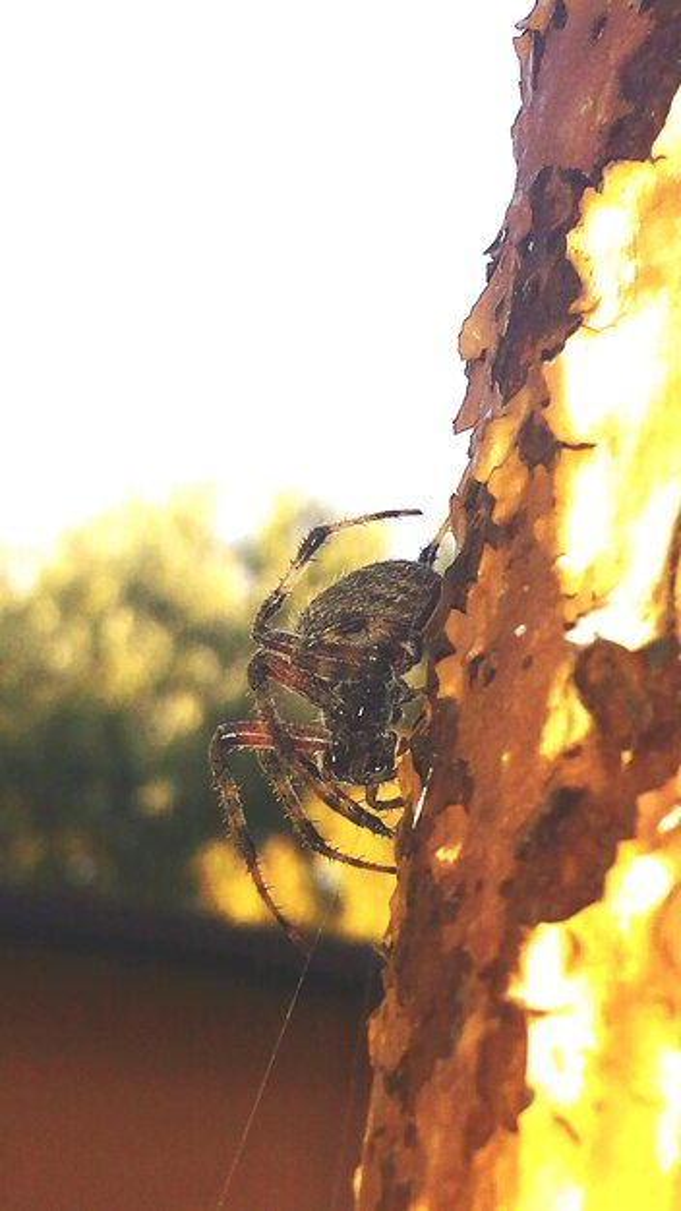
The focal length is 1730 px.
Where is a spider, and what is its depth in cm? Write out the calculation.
Pixel: (341, 691)
Edge pixels: (264, 900), (395, 509)
Span in pixels = √((395 − 264)² + (900 − 509)²) = 412 px
Physical span ≈ 3.5 cm
Depth = focal length × physical span ÷ span in pixels = 1730 × 3.5 ÷ 412 = 14.7 cm
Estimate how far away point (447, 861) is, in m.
0.109
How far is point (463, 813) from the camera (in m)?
0.109
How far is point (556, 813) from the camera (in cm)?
10.4
